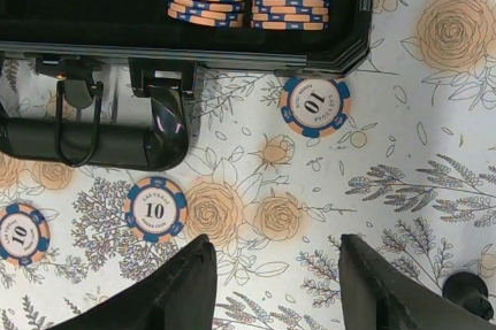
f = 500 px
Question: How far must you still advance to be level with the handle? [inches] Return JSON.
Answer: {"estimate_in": 4.5}

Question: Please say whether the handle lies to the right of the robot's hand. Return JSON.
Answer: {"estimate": false}

